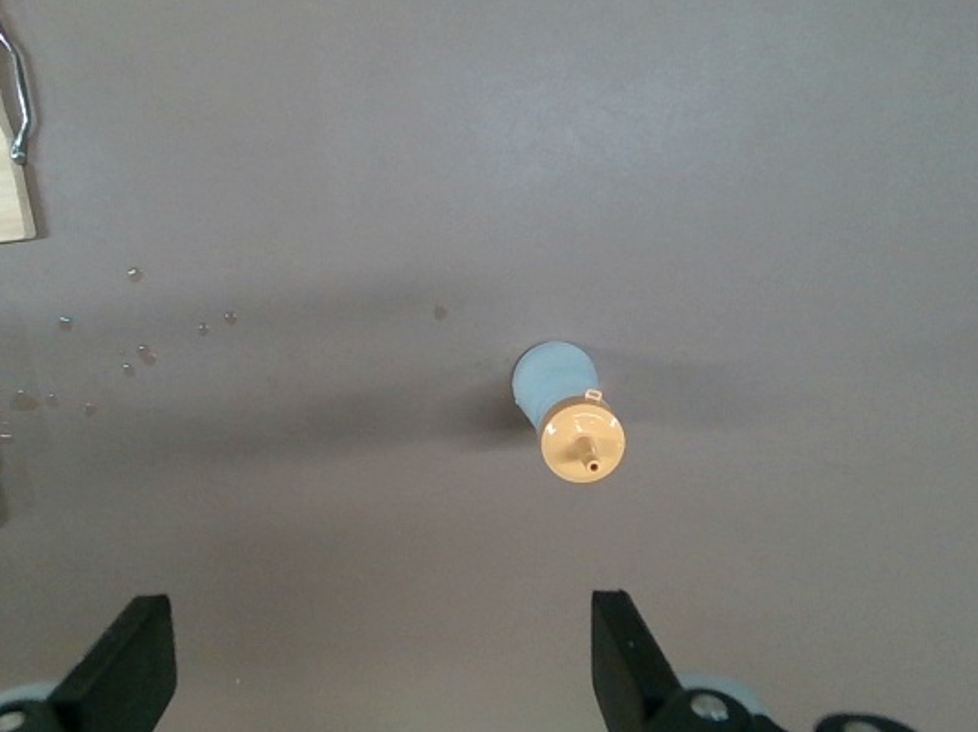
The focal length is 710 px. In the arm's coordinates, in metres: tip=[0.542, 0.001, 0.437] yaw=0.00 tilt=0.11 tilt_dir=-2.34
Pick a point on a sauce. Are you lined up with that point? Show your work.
Sauce: pixel (573, 417)
Spot straight below the gripper: (453, 312)
Offset right in the picture ≈ 0.081 m
Offset up in the picture ≈ -0.043 m
Picture right, in the arm's axes = (cos(yaw), sin(yaw)) = (cos(0.00), sin(0.00)) = (1.000, 0.000)
Picture up, in the arm's axes = (-sin(yaw), cos(yaw)) = (0.000, 1.000)
Move = offset right × picture right + offset up × picture up = 0.081 × (1.000, 0.000) + (-0.043) × (0.000, 1.000) = (0.081, -0.043) m
New position = tip + move = (0.542, 0.001) + (0.081, -0.043) = (0.623, -0.042) m
Length of the move = √(0.081² + (-0.043)²) = 0.092 m
Lined up (within 0.02 m)? 0.092 ≥ 0.02, so no
